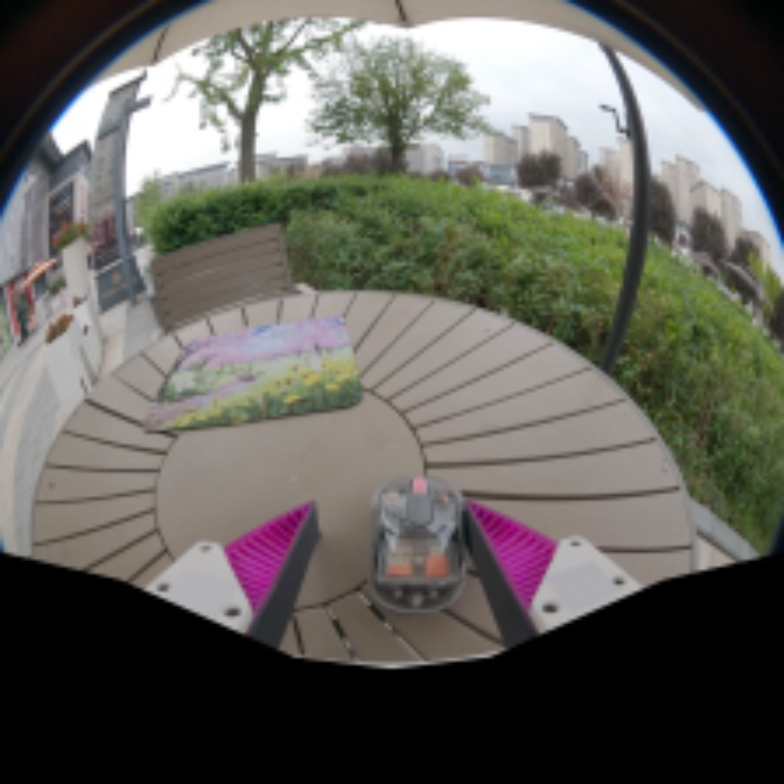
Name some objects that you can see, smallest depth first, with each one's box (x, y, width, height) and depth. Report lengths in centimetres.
floral landscape placemat: [144, 318, 220, 112]; 36.1 cm
brown slatted chair: [150, 224, 148, 108]; 91.1 cm

